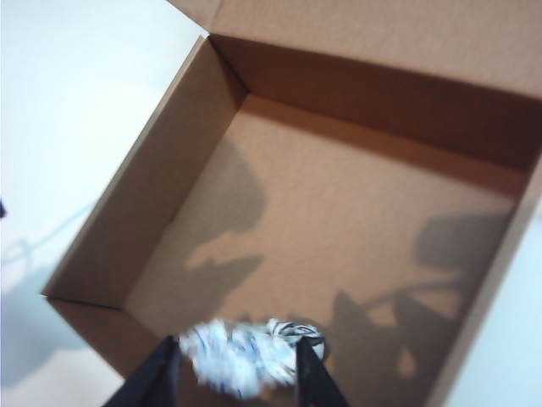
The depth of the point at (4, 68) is 47.7 centimeters.
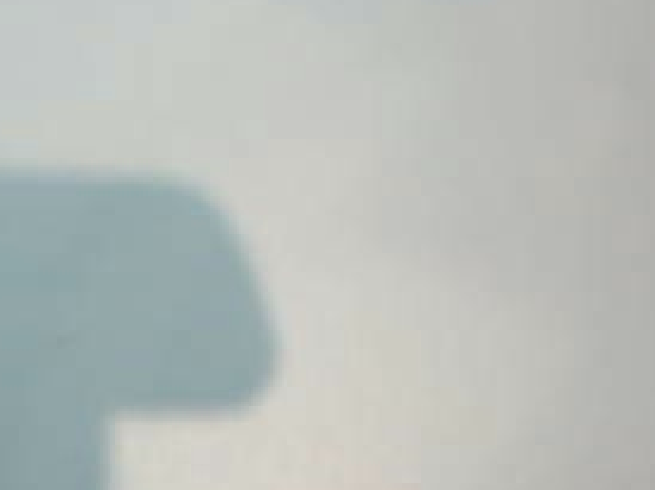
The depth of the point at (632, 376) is 12.1 centimeters.
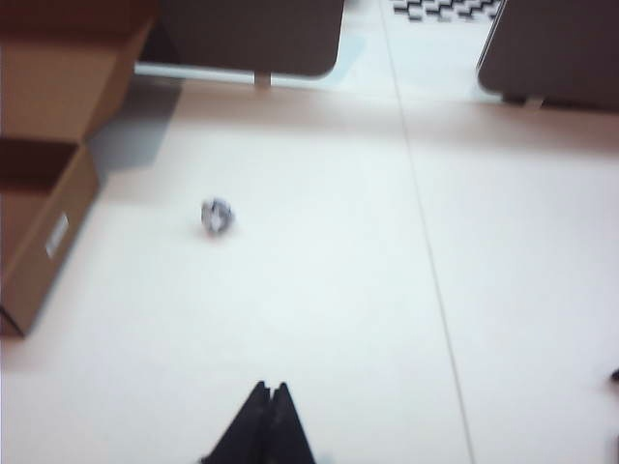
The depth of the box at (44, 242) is 37.1 centimeters.
